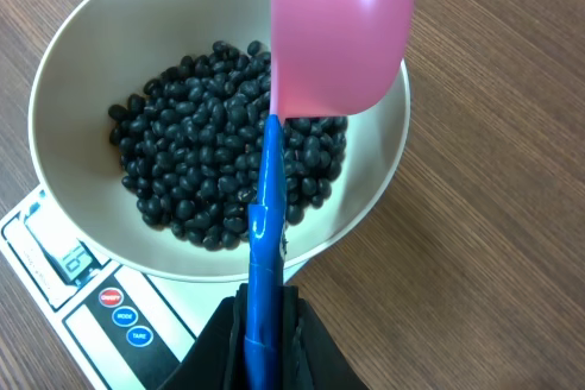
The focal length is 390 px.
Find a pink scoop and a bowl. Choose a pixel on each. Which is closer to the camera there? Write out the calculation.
Pink scoop: pixel (340, 1), depth ~ 10.0 cm
Bowl: pixel (174, 5), depth ~ 21.6 cm
Depths: 10.0 < 21.6
Closer to the camera: pink scoop
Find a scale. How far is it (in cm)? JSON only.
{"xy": [126, 316], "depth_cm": 22.0}
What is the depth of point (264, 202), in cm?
9.2
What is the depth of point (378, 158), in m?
0.176
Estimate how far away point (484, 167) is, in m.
0.259
